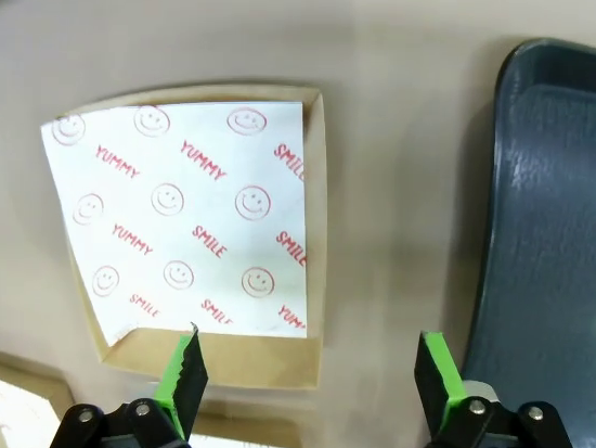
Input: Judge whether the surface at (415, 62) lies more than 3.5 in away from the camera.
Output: yes
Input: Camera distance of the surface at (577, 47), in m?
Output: 0.131 m
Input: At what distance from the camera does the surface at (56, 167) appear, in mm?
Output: 164 mm
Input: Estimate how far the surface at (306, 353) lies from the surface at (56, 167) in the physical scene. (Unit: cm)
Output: 16.0 cm
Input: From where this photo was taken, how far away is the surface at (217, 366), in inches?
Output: 8.0 in
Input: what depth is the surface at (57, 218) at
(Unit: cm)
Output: 20.8 cm
